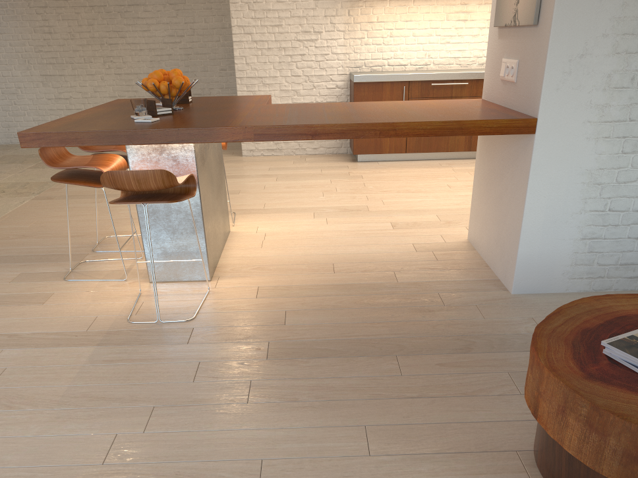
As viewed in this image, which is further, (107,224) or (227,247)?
(107,224)

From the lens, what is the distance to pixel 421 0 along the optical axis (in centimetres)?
698

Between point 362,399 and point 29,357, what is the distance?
1.58 metres

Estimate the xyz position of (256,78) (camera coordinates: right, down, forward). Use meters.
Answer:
(-0.73, -1.83, 7.18)

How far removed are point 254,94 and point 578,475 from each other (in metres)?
6.30

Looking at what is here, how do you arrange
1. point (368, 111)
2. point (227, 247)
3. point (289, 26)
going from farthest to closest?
point (289, 26)
point (227, 247)
point (368, 111)

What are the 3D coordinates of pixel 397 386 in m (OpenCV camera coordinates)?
(0.33, 0.61, 2.32)

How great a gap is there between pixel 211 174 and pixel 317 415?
2049 mm

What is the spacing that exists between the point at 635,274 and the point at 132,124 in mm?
2792

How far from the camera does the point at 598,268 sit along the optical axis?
3167 millimetres

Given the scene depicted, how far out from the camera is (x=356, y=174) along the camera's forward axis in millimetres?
6286

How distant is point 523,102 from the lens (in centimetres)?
312

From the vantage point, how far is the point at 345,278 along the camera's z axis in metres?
3.48

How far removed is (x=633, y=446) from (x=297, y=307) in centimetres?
197

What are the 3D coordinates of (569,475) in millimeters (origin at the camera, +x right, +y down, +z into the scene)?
(755, 704, 1629)

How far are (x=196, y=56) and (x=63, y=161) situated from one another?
17.7 ft

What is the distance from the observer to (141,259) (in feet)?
12.8

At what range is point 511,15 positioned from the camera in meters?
3.29

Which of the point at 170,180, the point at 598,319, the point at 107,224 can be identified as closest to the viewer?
the point at 598,319

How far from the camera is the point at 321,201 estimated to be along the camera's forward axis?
525 centimetres

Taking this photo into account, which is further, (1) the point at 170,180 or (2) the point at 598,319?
(1) the point at 170,180

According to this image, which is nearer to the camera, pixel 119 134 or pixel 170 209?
pixel 119 134

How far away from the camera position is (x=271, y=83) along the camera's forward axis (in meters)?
7.20
